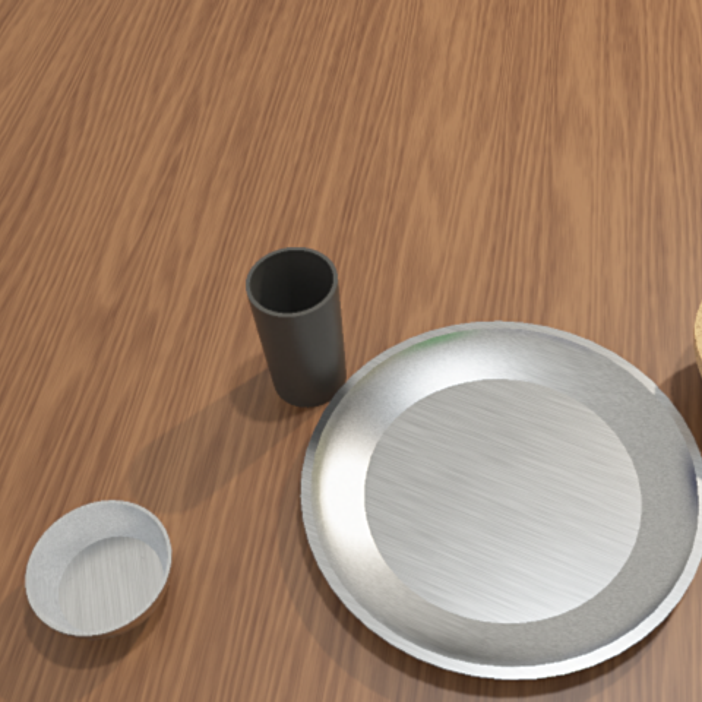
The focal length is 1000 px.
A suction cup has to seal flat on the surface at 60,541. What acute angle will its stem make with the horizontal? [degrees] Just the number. 18
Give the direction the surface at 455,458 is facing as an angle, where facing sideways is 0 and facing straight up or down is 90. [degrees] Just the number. 90
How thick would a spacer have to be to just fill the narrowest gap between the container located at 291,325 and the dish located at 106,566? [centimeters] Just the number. 10
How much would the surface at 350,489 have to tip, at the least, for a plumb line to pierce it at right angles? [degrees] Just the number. 22
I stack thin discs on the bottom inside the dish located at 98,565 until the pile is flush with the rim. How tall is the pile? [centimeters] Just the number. 2
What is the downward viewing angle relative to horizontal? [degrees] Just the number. 53
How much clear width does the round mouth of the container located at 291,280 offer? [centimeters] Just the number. 4
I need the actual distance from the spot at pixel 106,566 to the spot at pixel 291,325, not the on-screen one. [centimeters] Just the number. 15
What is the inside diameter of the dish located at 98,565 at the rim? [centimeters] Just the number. 6
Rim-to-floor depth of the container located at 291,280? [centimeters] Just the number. 7
